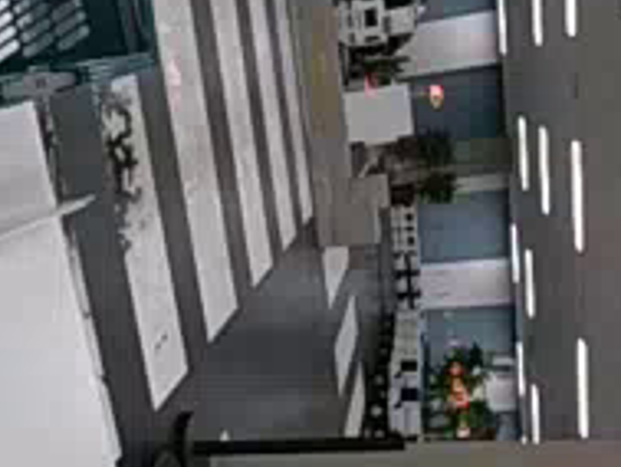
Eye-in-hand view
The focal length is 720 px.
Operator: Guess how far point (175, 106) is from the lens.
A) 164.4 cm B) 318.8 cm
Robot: B
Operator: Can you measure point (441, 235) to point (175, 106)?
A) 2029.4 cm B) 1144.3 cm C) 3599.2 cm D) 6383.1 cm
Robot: B
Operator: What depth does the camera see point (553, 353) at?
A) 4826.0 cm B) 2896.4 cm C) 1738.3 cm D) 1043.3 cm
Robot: D
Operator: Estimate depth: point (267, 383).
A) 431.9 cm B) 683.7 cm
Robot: A
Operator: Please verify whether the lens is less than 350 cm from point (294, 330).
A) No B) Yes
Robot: A
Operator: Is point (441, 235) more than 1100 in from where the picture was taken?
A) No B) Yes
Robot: A
